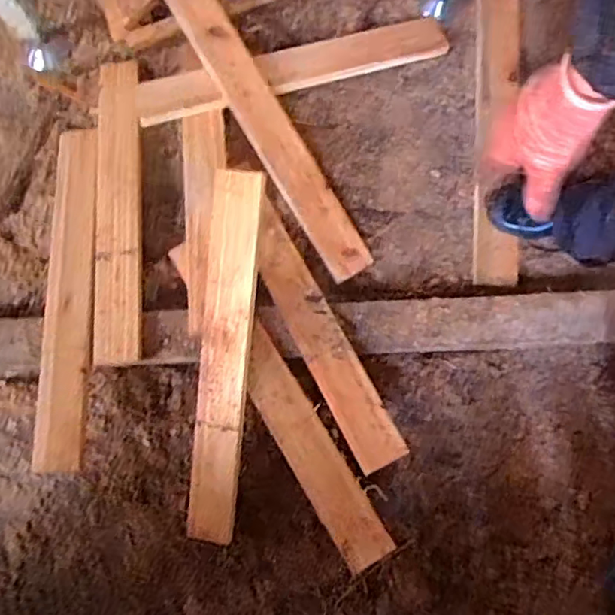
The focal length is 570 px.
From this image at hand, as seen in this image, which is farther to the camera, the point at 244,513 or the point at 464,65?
the point at 464,65

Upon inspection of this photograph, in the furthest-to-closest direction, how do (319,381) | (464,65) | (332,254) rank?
(464,65), (332,254), (319,381)

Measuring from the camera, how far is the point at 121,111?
853 mm

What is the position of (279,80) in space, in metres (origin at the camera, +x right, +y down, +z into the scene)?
(-0.044, -0.352, 0.875)

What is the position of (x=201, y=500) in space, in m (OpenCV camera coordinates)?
(-0.144, 0.262, 0.767)

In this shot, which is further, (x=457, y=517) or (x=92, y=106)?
(x=92, y=106)

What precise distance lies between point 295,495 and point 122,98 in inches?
25.26

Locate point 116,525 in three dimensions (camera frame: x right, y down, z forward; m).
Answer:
(-0.272, 0.310, 0.805)

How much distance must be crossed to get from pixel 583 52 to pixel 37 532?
85.8 cm

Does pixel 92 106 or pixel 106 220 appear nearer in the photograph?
pixel 106 220

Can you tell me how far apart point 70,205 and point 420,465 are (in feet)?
2.139

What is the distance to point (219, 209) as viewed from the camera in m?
0.719

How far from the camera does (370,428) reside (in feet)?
2.341

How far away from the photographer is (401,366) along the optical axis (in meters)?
0.817

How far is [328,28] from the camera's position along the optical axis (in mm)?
954

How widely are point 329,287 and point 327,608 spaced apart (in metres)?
0.450

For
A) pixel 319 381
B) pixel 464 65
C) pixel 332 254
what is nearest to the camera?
pixel 319 381

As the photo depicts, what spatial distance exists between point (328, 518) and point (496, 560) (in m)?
0.263

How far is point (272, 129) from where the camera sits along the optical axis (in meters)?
0.832

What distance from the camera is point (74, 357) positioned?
2.558ft

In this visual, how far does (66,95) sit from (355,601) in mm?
898

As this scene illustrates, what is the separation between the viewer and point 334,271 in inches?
32.70

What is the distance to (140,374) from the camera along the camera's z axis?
838 millimetres
